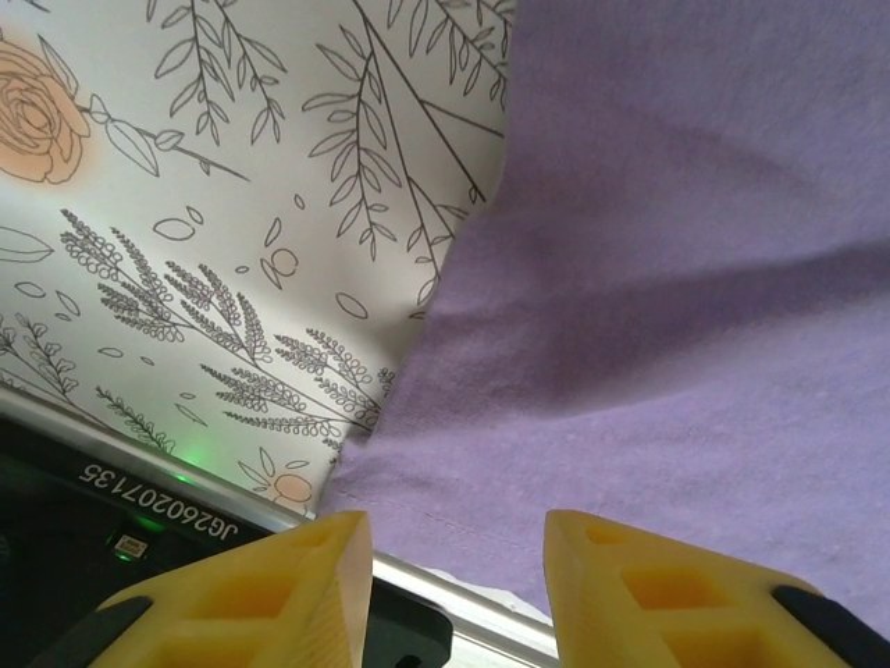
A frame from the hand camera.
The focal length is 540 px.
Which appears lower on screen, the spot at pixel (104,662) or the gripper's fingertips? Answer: the spot at pixel (104,662)
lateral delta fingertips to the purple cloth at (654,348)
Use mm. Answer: 42 mm right
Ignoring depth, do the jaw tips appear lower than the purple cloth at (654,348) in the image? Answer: yes
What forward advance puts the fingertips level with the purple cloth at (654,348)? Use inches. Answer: 1.3 in
